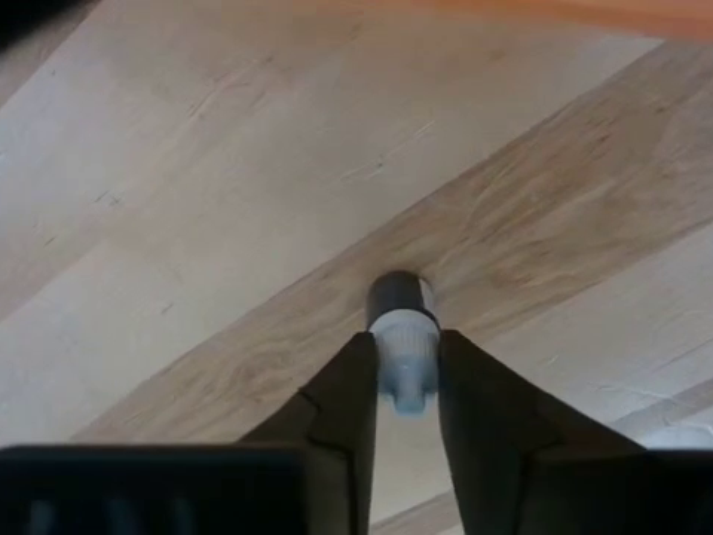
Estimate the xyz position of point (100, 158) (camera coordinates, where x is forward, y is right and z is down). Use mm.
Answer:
(142, -75, -32)

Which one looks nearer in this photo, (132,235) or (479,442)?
(479,442)

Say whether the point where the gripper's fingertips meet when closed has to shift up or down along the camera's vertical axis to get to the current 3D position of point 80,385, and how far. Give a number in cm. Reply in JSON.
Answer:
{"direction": "down", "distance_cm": 2.3}

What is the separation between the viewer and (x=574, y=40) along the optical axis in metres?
0.112

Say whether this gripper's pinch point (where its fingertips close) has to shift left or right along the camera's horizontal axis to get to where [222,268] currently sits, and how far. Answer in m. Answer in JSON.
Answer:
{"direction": "left", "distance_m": 0.054}

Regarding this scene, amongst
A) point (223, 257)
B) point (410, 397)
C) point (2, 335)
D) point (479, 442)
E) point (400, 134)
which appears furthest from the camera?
point (2, 335)

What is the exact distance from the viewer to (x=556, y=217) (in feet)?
0.418

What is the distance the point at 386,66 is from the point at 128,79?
0.233 feet

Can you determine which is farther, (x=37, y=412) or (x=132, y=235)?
(x=37, y=412)

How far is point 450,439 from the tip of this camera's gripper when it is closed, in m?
0.024

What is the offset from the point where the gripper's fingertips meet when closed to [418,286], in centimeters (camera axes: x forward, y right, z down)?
(2.3, 0.4, -1.5)

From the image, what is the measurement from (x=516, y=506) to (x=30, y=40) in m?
0.160

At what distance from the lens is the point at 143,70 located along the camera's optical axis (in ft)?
0.429

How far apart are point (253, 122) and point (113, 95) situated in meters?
0.041

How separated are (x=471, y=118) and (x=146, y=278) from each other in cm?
11.1

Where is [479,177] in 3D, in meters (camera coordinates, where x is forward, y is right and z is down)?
(0.127, 0.033, -0.024)

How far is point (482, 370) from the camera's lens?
82 millimetres

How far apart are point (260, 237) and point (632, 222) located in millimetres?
103

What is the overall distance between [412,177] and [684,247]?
0.244ft

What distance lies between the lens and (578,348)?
14.0cm

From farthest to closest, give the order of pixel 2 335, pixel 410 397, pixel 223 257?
pixel 2 335 > pixel 223 257 > pixel 410 397

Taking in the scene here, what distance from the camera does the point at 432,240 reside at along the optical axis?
135 millimetres

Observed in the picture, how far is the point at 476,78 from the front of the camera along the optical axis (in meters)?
0.118

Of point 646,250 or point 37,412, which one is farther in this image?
point 37,412

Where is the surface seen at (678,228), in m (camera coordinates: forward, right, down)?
(0.123, 0.084, -0.010)

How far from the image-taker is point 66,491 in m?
0.035

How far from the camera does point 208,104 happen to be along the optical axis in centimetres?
13.1
